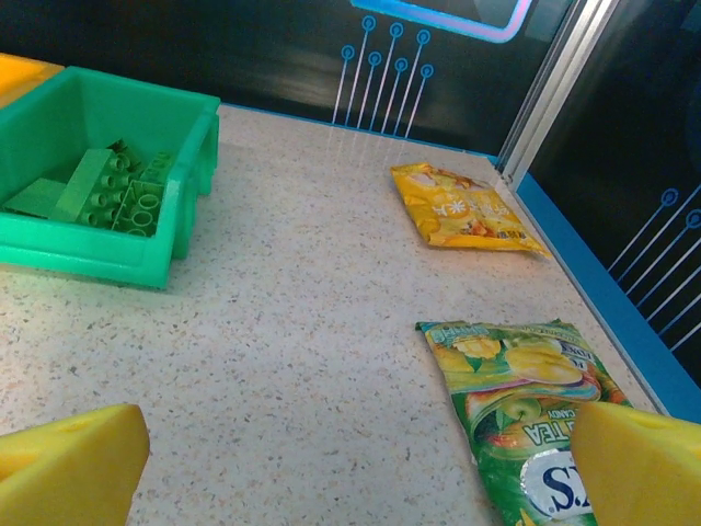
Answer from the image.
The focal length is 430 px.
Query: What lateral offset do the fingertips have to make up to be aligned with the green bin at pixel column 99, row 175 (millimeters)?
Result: 171 left
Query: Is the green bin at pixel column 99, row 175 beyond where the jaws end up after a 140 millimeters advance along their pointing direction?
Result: Yes.
